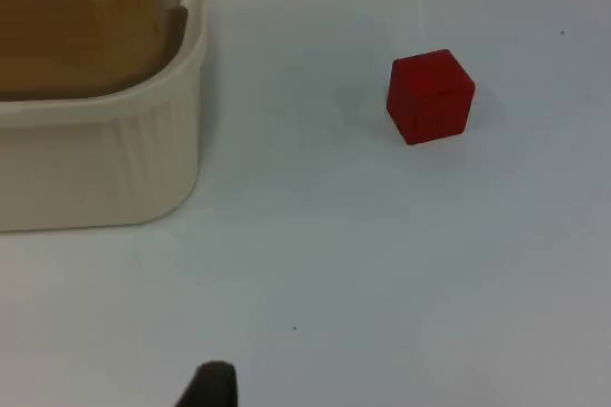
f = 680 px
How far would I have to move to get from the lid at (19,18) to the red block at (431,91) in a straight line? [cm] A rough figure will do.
30 cm.
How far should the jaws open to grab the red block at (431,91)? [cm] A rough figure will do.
7 cm.
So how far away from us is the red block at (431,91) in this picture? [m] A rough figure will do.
0.52 m.
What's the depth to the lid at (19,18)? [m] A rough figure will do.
0.38 m.
